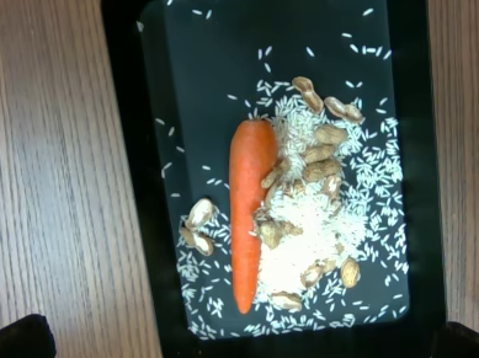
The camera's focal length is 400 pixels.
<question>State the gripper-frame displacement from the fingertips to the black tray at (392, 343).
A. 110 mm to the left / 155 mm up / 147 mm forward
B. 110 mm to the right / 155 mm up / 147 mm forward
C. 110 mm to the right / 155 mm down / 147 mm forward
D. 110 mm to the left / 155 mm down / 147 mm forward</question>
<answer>C. 110 mm to the right / 155 mm down / 147 mm forward</answer>
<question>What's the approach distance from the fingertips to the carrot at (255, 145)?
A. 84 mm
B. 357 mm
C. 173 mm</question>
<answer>C. 173 mm</answer>
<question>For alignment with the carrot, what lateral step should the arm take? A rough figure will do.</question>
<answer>8 mm to the right.</answer>
